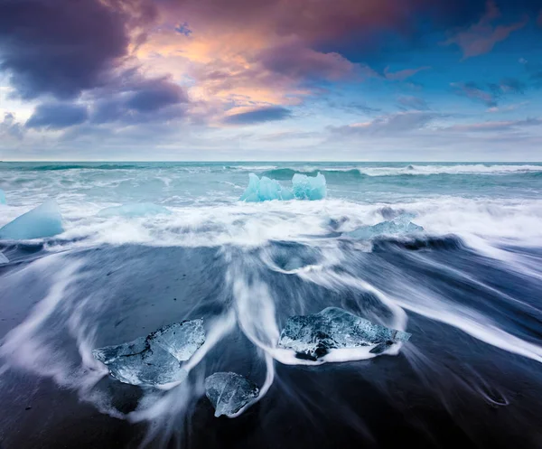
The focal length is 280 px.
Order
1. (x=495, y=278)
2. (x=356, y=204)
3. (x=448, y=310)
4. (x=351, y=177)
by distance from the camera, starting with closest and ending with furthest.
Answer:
(x=448, y=310), (x=495, y=278), (x=356, y=204), (x=351, y=177)

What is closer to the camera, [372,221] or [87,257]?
[87,257]

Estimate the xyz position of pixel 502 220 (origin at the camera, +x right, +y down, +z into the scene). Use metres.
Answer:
(6.59, -0.10, 8.09)

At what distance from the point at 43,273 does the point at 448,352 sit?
5554 millimetres

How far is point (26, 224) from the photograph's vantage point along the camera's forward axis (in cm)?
604

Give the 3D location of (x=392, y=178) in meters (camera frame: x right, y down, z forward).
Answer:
(11.03, -4.18, 25.84)

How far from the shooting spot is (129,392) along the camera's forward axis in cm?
215

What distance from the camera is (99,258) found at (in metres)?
5.12

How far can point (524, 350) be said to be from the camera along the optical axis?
2691 millimetres

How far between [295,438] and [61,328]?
8.82 feet

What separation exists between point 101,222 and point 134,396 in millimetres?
6362

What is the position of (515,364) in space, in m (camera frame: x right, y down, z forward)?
(2.13, 1.22, 2.48)

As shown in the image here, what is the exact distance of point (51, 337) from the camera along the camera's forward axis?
2867mm

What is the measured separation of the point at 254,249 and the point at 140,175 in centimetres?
2301

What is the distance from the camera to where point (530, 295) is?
3875 millimetres

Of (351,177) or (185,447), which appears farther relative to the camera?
(351,177)

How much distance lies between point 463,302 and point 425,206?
24.3 feet

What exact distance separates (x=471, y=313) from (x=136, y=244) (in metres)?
5.81

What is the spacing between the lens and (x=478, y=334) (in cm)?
293

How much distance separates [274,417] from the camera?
6.45 ft

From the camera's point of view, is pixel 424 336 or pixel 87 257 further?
pixel 87 257

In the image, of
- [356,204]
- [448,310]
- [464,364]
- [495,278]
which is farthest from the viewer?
[356,204]

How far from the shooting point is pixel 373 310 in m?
3.47
